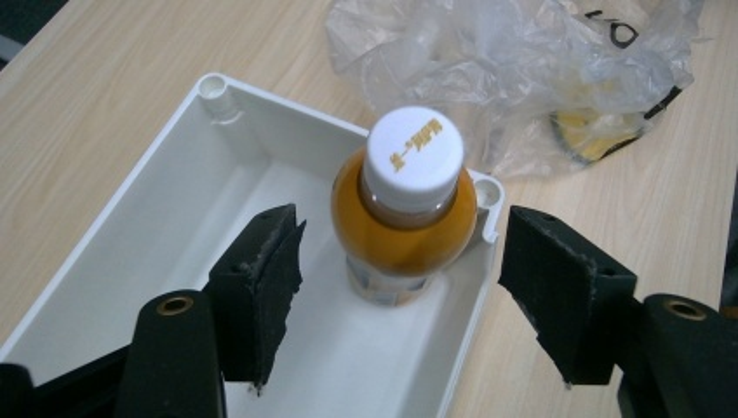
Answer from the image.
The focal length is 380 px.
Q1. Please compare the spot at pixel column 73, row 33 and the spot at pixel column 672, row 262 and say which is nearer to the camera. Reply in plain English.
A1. Between the spot at pixel column 73, row 33 and the spot at pixel column 672, row 262, the one more in the foreground is the spot at pixel column 672, row 262.

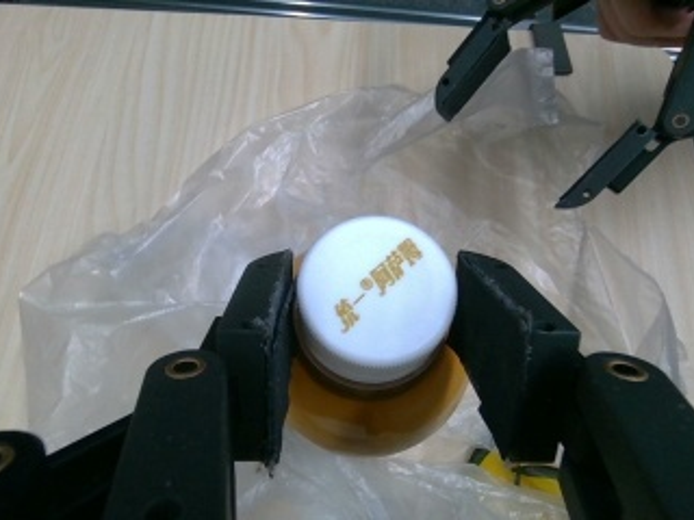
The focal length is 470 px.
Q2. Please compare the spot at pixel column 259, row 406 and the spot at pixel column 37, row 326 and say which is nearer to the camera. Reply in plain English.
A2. Between the spot at pixel column 259, row 406 and the spot at pixel column 37, row 326, the one more in the foreground is the spot at pixel column 259, row 406.

